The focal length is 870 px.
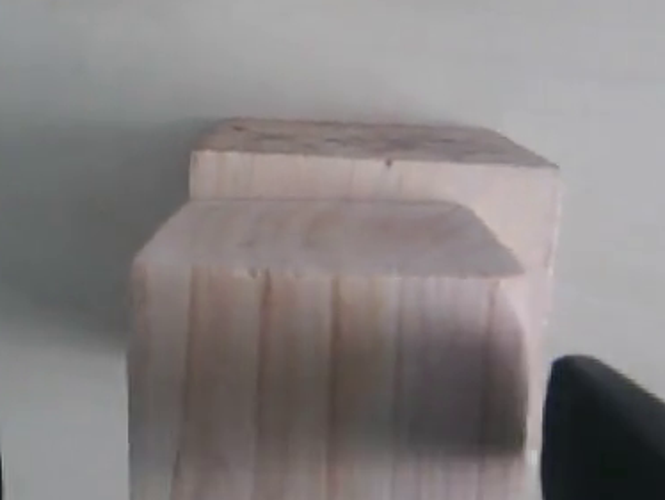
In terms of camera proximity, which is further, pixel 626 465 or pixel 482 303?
pixel 482 303

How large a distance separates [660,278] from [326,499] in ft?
0.571

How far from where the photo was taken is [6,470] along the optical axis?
0.291m

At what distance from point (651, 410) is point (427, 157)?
0.328 ft

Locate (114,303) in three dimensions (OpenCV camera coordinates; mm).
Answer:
(-70, 17, 278)

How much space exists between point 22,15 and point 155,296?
0.161 meters

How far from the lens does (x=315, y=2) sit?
25.5 cm

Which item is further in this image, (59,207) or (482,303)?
(59,207)

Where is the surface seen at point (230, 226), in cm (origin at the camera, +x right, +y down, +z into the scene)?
(-1.9, -0.4, 15.8)

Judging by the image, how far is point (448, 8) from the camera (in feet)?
0.841

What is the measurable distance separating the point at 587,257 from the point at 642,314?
0.081 ft

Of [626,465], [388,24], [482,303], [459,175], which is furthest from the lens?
[388,24]

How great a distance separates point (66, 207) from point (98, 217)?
0.011 m

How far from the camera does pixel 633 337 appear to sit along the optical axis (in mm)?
282

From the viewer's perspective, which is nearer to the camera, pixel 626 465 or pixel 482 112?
pixel 626 465

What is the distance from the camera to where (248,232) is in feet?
0.509

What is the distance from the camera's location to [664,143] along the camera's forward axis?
10.51 inches

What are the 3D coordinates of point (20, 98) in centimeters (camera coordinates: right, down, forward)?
(-9.6, -4.6, 26.2)

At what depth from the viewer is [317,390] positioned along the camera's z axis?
134 millimetres

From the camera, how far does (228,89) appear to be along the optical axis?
262mm

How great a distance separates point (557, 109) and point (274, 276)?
6.29 inches

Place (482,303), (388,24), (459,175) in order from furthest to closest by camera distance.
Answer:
(388,24) → (459,175) → (482,303)

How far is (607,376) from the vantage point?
11.5 cm
